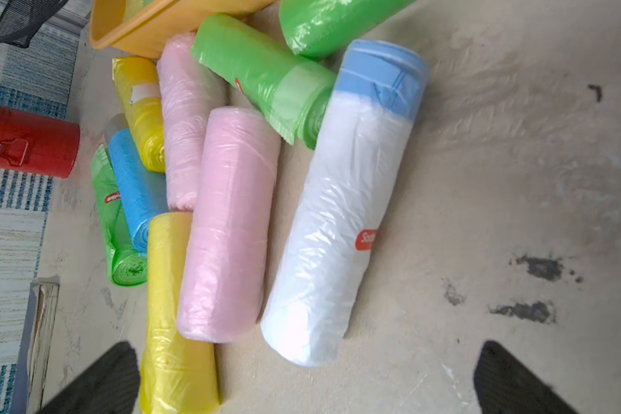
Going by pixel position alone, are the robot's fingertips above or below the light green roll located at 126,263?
In the photo, the robot's fingertips are below the light green roll located at 126,263.
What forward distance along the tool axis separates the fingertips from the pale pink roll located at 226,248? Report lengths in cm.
10.9 cm more.
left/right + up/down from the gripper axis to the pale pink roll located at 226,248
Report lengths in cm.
It's 5.0 cm left and 5.0 cm down.
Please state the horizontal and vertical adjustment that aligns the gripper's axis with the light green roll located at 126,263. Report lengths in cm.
Shift 16.1 cm left and 12.3 cm down.
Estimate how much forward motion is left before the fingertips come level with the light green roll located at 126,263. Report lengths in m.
Roughly 0.180 m.
